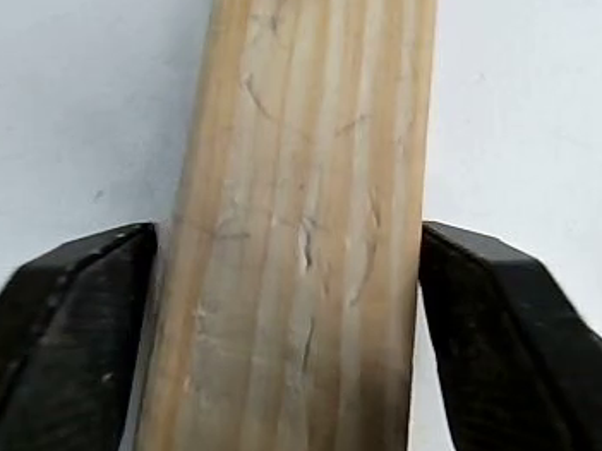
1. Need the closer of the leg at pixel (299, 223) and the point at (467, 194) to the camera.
the leg at pixel (299, 223)
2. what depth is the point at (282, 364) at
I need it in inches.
3.1 in
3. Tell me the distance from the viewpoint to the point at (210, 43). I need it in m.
0.095 m
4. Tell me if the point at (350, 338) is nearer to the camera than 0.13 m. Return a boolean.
true
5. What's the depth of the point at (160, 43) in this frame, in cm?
11.4 cm
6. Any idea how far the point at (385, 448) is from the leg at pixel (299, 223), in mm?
37 mm
